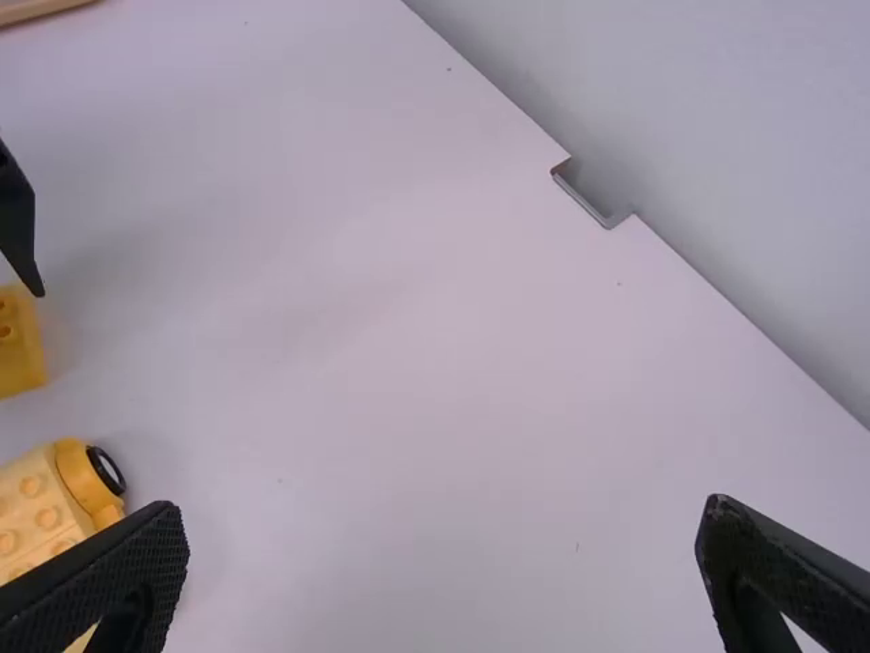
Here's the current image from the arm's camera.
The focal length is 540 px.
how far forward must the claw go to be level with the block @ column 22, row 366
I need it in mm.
roughly 162 mm
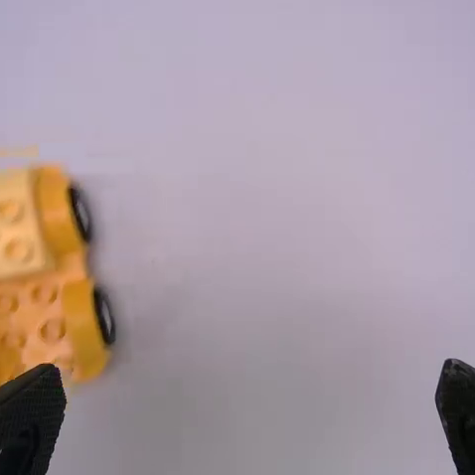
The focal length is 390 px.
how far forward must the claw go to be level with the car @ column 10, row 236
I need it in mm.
roughly 62 mm
